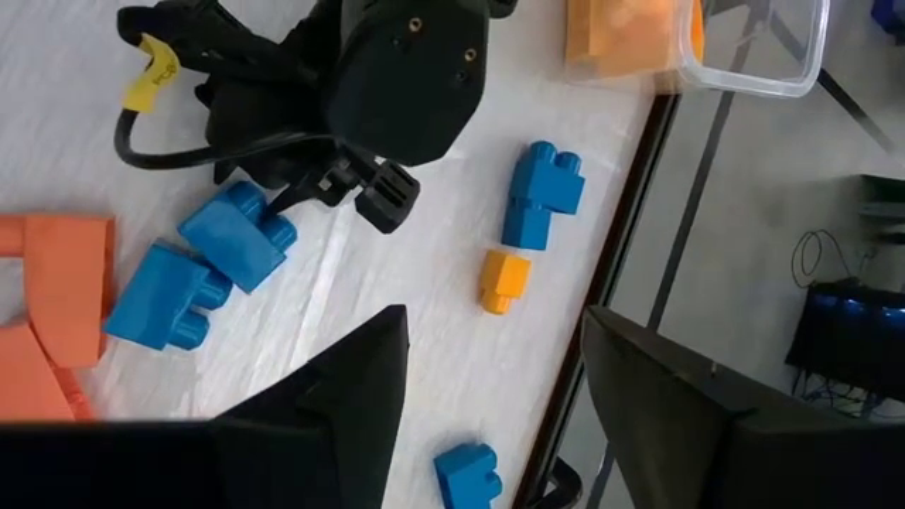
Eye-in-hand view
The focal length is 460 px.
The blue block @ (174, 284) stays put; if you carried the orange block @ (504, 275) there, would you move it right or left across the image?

left

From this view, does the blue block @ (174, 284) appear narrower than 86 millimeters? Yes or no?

yes

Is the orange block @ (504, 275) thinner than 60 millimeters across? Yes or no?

yes

